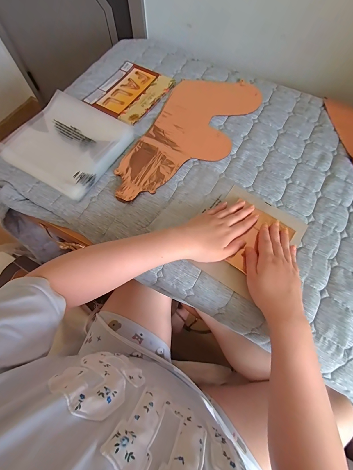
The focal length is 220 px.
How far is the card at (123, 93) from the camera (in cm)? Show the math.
Opposite edges: (83, 100), (174, 81)
Physical size ≈ 24.8 cm
Size in pixels = √((174 - 83)² + (100 - 81)²) = 93 px
Depth = focal length × physical size / size in pixels = 220 × 24.8 / 93 = 58.7 cm
